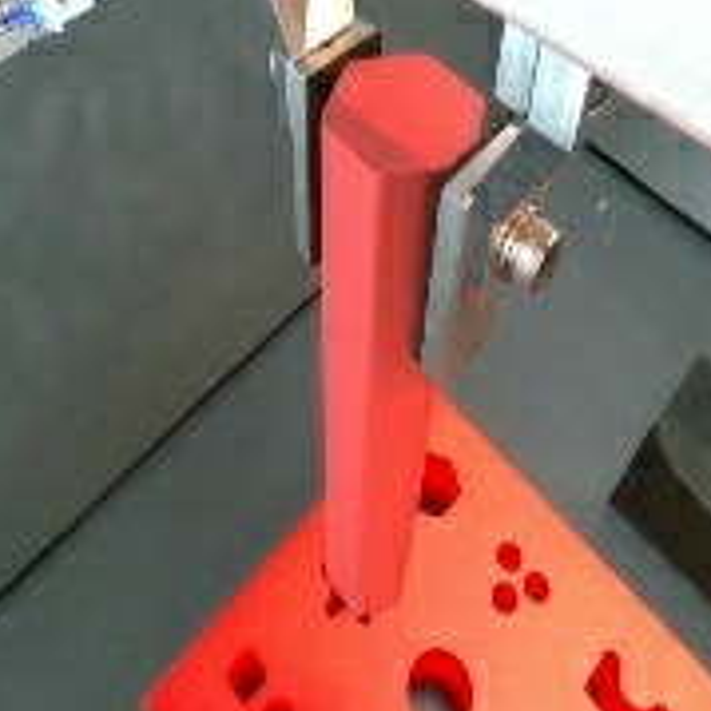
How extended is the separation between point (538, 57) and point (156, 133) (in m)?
0.384

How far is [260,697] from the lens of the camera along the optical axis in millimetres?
321

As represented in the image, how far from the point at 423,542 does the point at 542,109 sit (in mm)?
283

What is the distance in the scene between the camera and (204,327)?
46.3 cm

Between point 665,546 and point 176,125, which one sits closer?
point 665,546

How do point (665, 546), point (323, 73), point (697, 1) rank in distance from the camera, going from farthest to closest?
point (665, 546) → point (323, 73) → point (697, 1)

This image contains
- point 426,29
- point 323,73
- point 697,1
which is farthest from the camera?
point 426,29

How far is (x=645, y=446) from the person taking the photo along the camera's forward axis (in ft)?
1.267

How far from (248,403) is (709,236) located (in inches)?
16.42

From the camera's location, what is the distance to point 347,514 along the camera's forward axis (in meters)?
0.196

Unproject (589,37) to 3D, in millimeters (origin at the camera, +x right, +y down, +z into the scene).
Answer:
(27, -28, 75)

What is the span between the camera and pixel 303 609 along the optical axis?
1.126ft

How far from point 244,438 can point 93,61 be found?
0.704ft

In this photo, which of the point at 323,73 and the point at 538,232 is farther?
the point at 323,73

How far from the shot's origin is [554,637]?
0.338m

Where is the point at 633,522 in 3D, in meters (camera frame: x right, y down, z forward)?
(0.191, 0.086, 0.422)

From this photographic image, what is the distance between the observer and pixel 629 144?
58.0cm

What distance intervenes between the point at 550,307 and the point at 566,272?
0.036m

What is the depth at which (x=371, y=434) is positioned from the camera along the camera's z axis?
163 mm

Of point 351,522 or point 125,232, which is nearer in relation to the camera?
point 351,522

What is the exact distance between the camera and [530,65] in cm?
10.4

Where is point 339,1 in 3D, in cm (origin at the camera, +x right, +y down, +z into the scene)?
(-0.3, -5.7, 13.7)

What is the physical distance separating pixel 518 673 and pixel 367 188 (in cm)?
27.1
